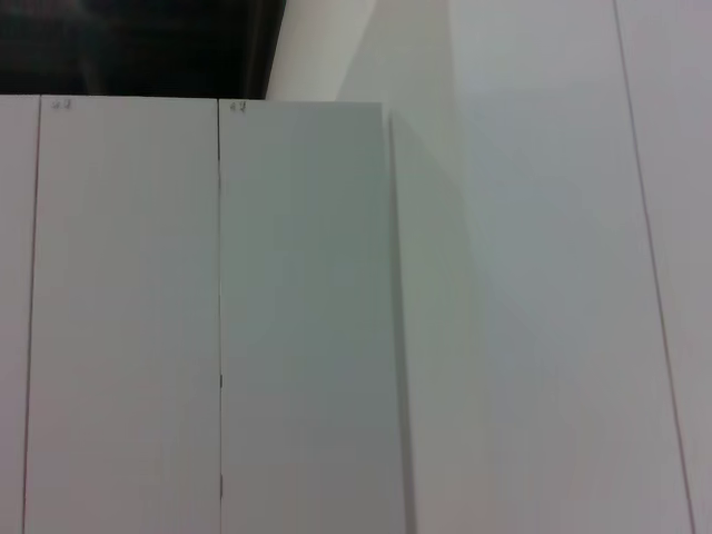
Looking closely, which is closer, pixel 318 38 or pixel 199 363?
pixel 199 363

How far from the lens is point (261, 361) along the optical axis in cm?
141.2

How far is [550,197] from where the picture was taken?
775 mm

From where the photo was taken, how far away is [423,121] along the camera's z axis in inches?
50.10

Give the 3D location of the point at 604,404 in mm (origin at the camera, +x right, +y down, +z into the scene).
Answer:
(240, 134, 675)

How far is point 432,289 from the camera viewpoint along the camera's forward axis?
1.20m

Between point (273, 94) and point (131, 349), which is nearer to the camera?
point (131, 349)

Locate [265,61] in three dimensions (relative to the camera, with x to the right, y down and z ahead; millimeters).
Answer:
(-542, -1155, 3748)

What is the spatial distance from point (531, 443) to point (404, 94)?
823 millimetres

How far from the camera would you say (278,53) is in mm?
3441

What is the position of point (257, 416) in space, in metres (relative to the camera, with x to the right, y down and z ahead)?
(-0.217, 0.301, 1.386)

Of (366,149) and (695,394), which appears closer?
(695,394)

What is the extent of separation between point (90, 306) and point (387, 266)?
24.75 inches

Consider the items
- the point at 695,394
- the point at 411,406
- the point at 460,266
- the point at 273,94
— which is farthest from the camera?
the point at 273,94

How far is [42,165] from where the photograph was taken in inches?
57.83

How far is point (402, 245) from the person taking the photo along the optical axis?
139.9cm

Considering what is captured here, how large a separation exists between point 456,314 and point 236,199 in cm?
64.0

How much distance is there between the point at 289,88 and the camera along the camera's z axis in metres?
3.05

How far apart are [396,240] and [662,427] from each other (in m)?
0.89

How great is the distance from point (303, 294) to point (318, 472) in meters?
0.37

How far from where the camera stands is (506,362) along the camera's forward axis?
885 mm

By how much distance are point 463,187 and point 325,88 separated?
1309mm

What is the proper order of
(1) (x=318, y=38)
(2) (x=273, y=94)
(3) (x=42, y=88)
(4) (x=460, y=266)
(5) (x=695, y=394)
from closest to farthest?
1. (5) (x=695, y=394)
2. (4) (x=460, y=266)
3. (1) (x=318, y=38)
4. (2) (x=273, y=94)
5. (3) (x=42, y=88)
